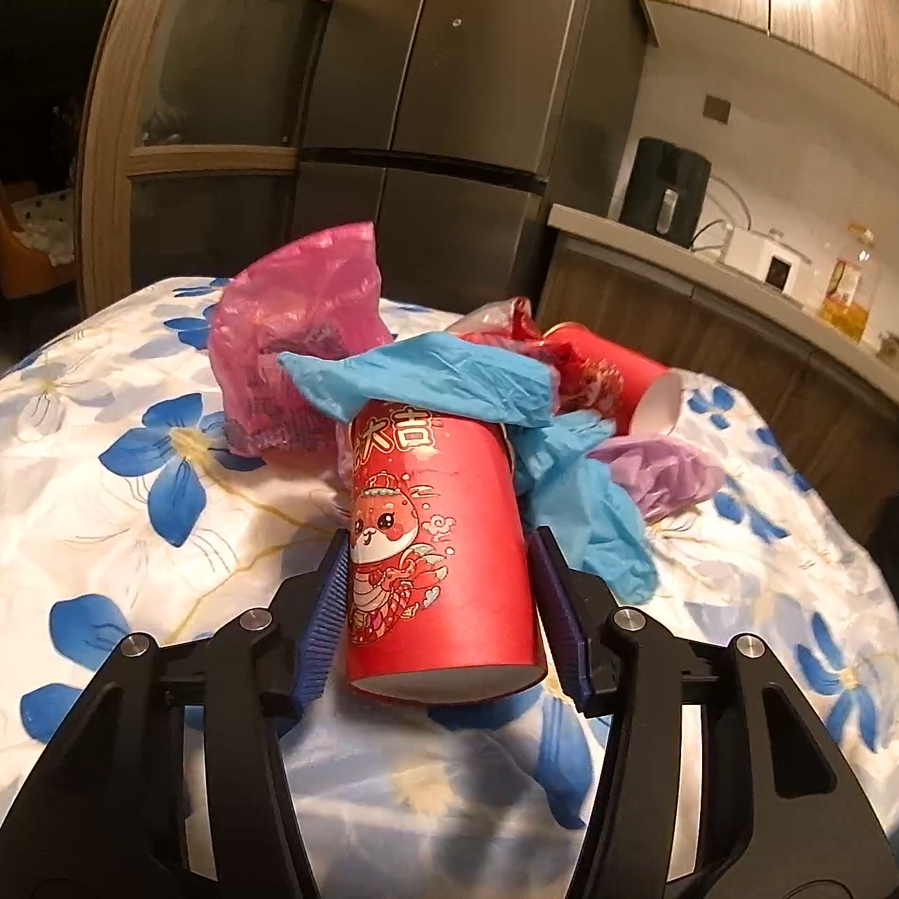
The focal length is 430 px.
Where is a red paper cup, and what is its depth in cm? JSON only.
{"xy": [442, 625], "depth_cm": 8.5}
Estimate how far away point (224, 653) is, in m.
0.064
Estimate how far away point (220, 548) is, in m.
0.143
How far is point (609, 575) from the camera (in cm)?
16.7
